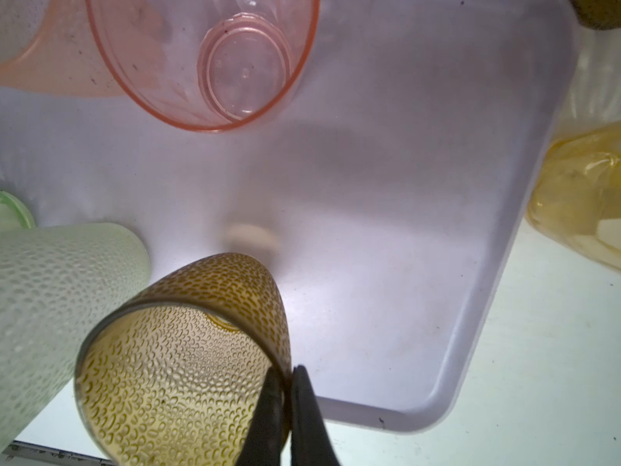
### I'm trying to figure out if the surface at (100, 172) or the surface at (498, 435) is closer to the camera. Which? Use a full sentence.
Of the two, the surface at (100, 172) and the surface at (498, 435), the one nearest the camera is the surface at (100, 172).

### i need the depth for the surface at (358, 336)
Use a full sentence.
Seen from the camera, the surface at (358, 336) lies at a depth of 7.6 inches.

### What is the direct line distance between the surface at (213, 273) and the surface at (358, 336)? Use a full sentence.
The real-world distance between the surface at (213, 273) and the surface at (358, 336) is approximately 5.1 inches.

